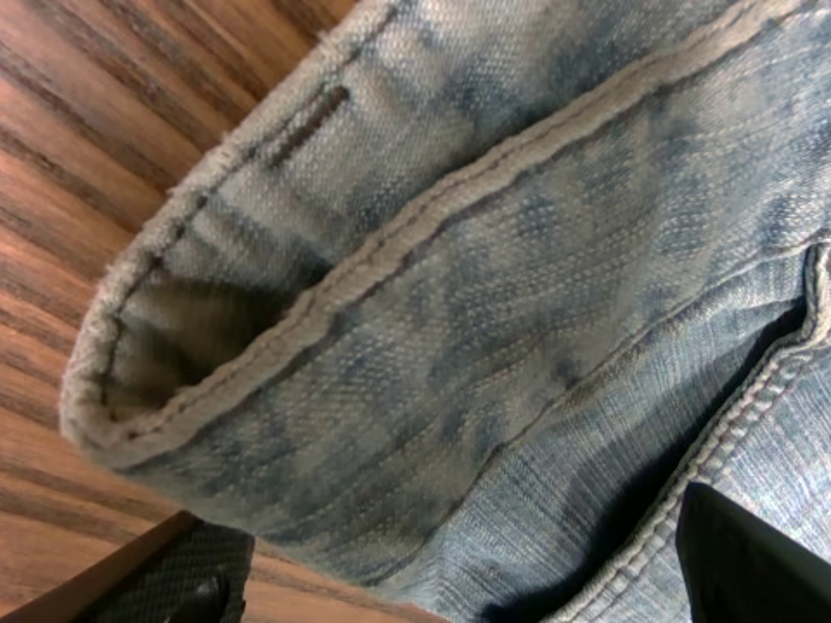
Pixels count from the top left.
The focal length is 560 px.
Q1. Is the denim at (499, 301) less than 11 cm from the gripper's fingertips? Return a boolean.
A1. True

